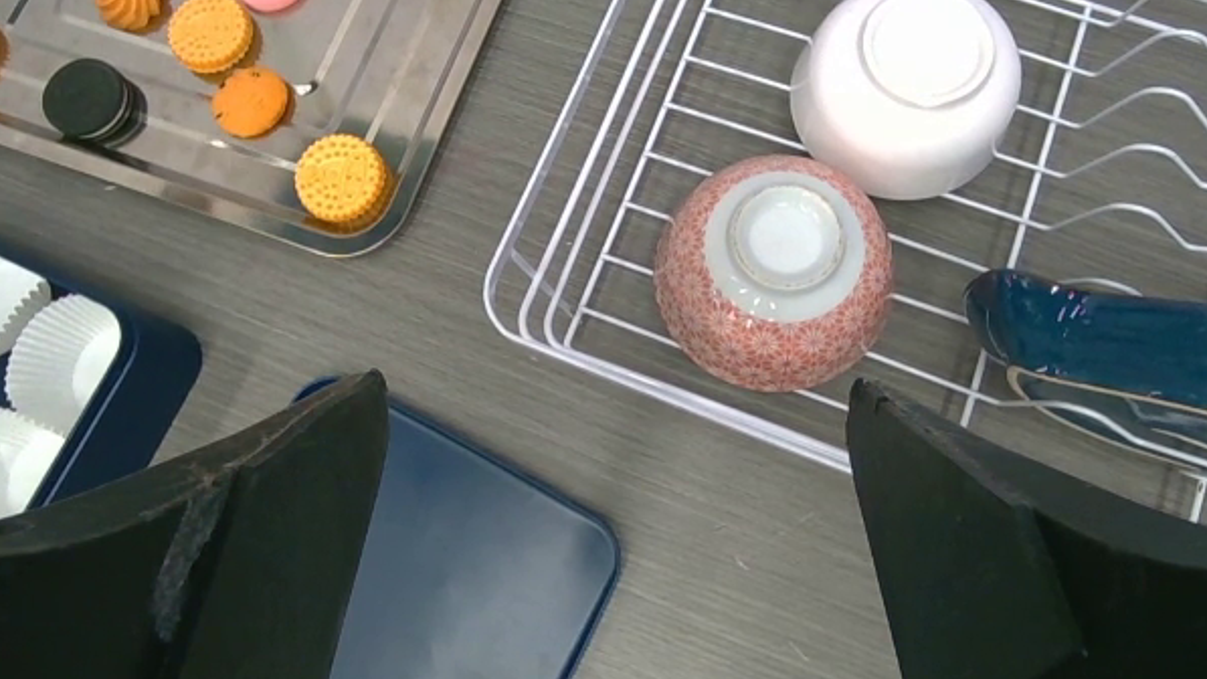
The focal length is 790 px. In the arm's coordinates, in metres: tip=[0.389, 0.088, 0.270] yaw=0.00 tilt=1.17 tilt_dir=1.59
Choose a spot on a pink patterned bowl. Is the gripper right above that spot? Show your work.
Pink patterned bowl: pixel (775, 267)
Spot straight below the gripper: (639, 486)
Error right in the image ≈ 0.058 m
Error up in the image ≈ 0.085 m
Image right, in the arm's axes = (cos(yaw), sin(yaw)) = (cos(0.00), sin(0.00)) = (1.000, 0.000)
Image up, in the arm's axes = (-sin(yaw), cos(yaw)) = (0.000, 1.000)
Move = error right × image right + error up × image up = 0.058 × (1.000, 0.000) + 0.085 × (0.000, 1.000) = (0.058, 0.085) m
New position = tip + move = (0.389, 0.088) + (0.058, 0.085) = (0.447, 0.173) m
Distance to move = √(0.058² + 0.085²) = 0.103 m
Lined up (within 0.02 m)? 0.103 ≥ 0.02, so no
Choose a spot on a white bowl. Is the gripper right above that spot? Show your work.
White bowl: pixel (904, 81)
Spot straight below the gripper: (639, 486)
Error right in the image ≈ 0.119 m
Error up in the image ≈ 0.172 m
Image right, in the arm's axes = (cos(yaw), sin(yaw)) = (cos(0.00), sin(0.00)) = (1.000, 0.000)
Image up, in the arm's axes = (-sin(yaw), cos(yaw)) = (0.000, 1.000)
Move = error right × image right + error up × image up = 0.119 × (1.000, 0.000) + 0.172 × (0.000, 1.000) = (0.119, 0.172) m
New position = tip + move = (0.389, 0.088) + (0.119, 0.172) = (0.508, 0.260) m
Distance to move = √(0.119² + 0.172²) = 0.209 m
Lined up (within 0.02 m)? 0.209 ≥ 0.02, so no
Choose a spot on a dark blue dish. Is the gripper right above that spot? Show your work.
Dark blue dish: pixel (1175, 372)
Spot straight below the gripper: (639, 486)
Error right in the image ≈ 0.187 m
Error up in the image ≈ 0.031 m
Image right, in the arm's axes = (cos(yaw), sin(yaw)) = (cos(0.00), sin(0.00)) = (1.000, 0.000)
Image up, in the arm's axes = (-sin(yaw), cos(yaw)) = (0.000, 1.000)
Move = error right × image right + error up × image up = 0.187 × (1.000, 0.000) + 0.031 × (0.000, 1.000) = (0.187, 0.031) m
New position = tip + move = (0.389, 0.088) + (0.187, 0.031) = (0.576, 0.119) m
Distance to move = √(0.187² + 0.031²) = 0.190 m
Lined up (within 0.02 m)? 0.190 ≥ 0.02, so no
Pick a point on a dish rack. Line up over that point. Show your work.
Dish rack: pixel (1125, 182)
Spot straight below the gripper: (639, 486)
Error right in the image ≈ 0.253 m
Error up in the image ≈ 0.155 m
Image right, in the arm's axes = (cos(yaw), sin(yaw)) = (cos(0.00), sin(0.00)) = (1.000, 0.000)
Image up, in the arm's axes = (-sin(yaw), cos(yaw)) = (0.000, 1.000)
Move = error right × image right + error up × image up = 0.253 × (1.000, 0.000) + 0.155 × (0.000, 1.000) = (0.253, 0.155) m
New position = tip + move = (0.389, 0.088) + (0.253, 0.155) = (0.642, 0.243) m
Distance to move = √(0.253² + 0.155²) = 0.297 m
Lined up already (within 0.02 m)? 0.297 ≥ 0.02, so no
